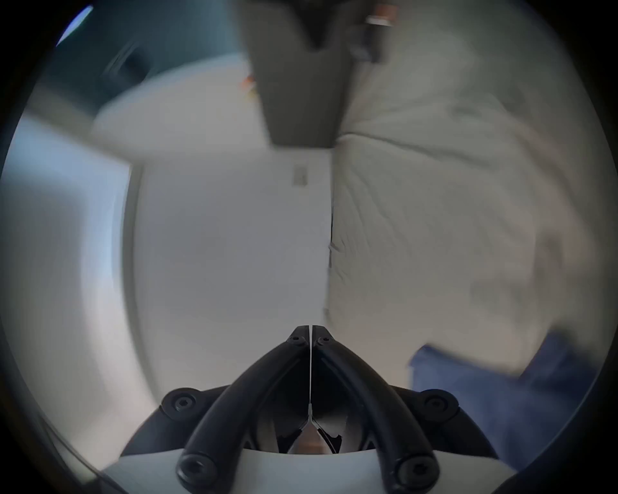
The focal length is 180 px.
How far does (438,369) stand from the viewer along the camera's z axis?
242 millimetres

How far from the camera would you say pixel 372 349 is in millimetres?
540

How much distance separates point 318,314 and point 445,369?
1178 mm

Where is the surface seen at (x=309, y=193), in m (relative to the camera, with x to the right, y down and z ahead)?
(0.003, -0.420, 1.363)

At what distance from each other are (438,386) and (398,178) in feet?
1.670

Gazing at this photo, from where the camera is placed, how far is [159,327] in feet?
3.987

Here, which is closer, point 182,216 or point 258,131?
point 258,131

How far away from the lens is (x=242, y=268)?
4.299ft

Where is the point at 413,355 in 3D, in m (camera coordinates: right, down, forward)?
(0.240, 0.249, 0.332)

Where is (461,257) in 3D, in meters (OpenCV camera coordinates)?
(0.263, 0.017, 0.247)

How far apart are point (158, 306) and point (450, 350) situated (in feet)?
6.285

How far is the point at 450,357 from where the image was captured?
0.739 feet

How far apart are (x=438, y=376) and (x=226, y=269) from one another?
138.3 centimetres

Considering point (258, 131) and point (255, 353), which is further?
point (255, 353)

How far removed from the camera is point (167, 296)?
1239 millimetres

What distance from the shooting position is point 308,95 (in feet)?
2.301

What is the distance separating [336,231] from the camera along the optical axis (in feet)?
3.922

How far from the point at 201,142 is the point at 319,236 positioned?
1201mm

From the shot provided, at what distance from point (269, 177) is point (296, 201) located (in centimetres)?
29.3

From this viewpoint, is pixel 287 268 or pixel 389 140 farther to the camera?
pixel 287 268

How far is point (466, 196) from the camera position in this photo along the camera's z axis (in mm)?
228

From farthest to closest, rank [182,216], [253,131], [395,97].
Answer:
[182,216] → [253,131] → [395,97]

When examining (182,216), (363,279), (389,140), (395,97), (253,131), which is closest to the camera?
(395,97)
